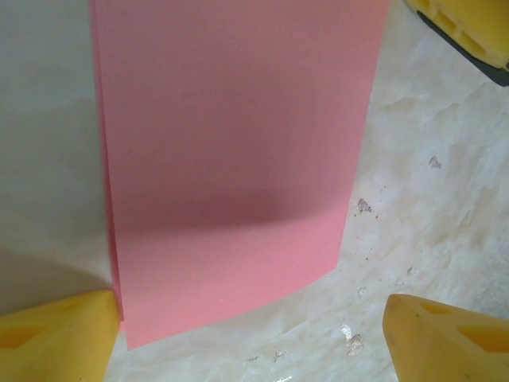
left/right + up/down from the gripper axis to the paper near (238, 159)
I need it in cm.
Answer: Go 0.5 cm to the left and 3.8 cm up.
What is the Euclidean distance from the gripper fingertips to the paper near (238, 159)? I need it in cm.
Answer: About 4.6 cm from the paper near (238, 159).
